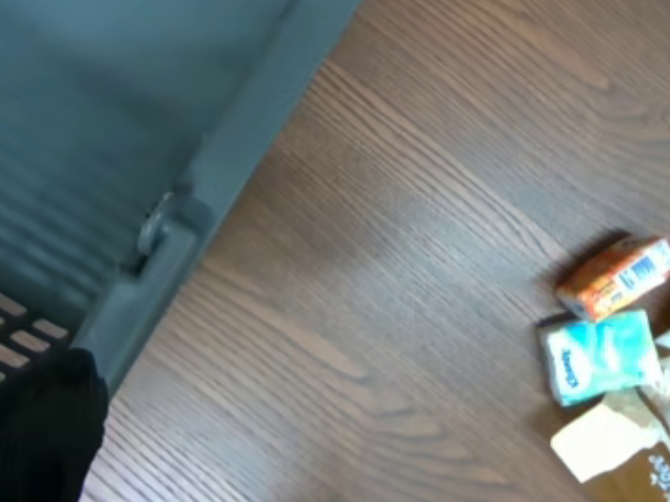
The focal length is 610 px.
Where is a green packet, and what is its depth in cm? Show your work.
Position in the image: (600, 355)
Endpoints: (549, 368), (652, 342)
Size in pixels = √((652 - 549)² + (368 - 342)²) = 106 px
Physical size ≈ 7.6 cm
Depth = focal length × physical size / size in pixels = 610 × 7.6 / 106 = 43.7 cm
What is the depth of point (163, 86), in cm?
41.0
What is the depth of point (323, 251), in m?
0.44
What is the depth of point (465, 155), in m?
0.45
